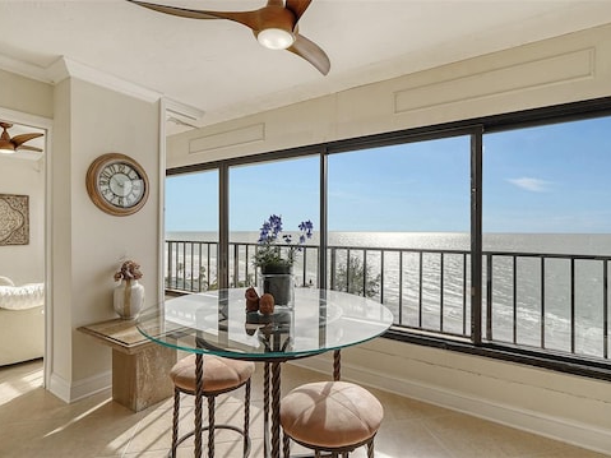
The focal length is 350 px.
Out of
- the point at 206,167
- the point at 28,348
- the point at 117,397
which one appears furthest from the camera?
the point at 206,167

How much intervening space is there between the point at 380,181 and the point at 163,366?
2378 millimetres

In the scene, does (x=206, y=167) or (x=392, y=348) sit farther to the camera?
(x=206, y=167)

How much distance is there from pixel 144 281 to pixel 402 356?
226cm

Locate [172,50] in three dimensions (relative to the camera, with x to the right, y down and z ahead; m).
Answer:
(-0.92, -1.24, 2.43)

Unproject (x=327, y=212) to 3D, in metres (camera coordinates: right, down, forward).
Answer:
(0.20, -0.16, 3.32)

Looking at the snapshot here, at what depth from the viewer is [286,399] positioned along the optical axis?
4.77ft

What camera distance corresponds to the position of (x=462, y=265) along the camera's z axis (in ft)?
10.1

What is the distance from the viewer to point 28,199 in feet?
17.9

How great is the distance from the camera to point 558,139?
2.50 m

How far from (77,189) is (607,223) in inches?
146

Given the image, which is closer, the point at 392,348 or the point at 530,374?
the point at 530,374

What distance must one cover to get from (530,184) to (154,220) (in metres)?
3.05

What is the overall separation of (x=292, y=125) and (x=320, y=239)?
112 centimetres

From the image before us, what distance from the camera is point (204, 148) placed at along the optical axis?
13.2ft

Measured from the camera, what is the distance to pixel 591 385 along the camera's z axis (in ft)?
7.02

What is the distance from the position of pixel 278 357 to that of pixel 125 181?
2284 millimetres

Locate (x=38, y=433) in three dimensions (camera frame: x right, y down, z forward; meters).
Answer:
(-1.65, 1.26, 2.15)

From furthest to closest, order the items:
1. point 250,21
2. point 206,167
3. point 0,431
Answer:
1. point 206,167
2. point 0,431
3. point 250,21

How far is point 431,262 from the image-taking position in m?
3.26

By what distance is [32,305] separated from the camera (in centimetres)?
311

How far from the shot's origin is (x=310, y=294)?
7.90 feet

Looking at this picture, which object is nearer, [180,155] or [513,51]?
[513,51]
